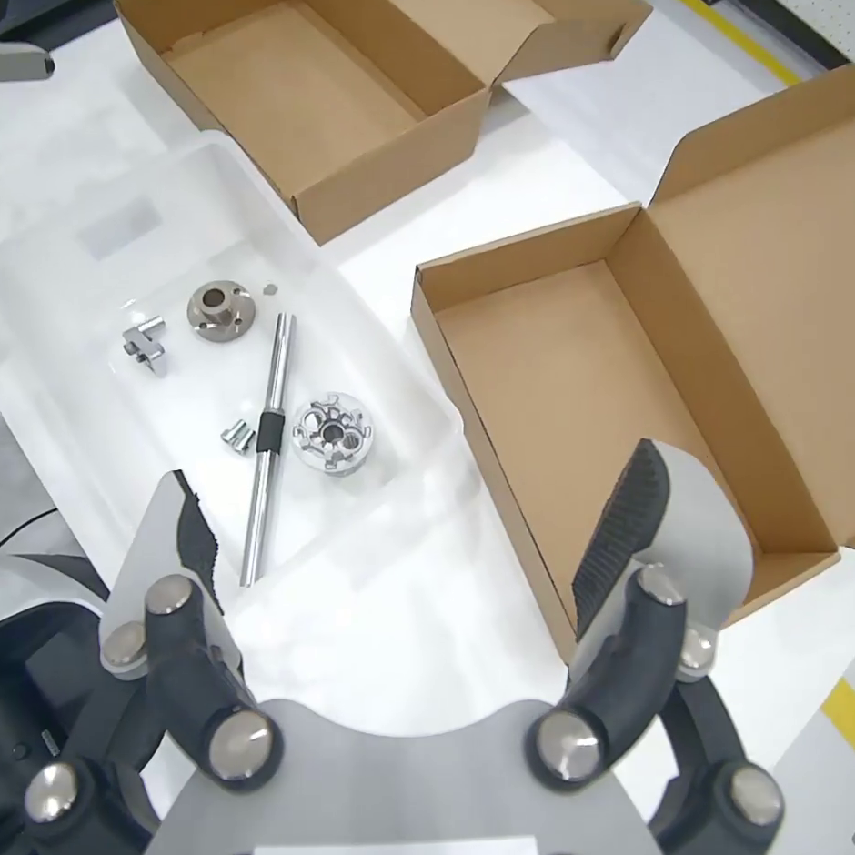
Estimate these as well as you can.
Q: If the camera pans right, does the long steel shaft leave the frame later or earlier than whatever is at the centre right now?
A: earlier
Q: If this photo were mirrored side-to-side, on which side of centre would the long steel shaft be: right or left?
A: right
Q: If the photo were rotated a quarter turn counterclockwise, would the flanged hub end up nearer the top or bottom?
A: bottom
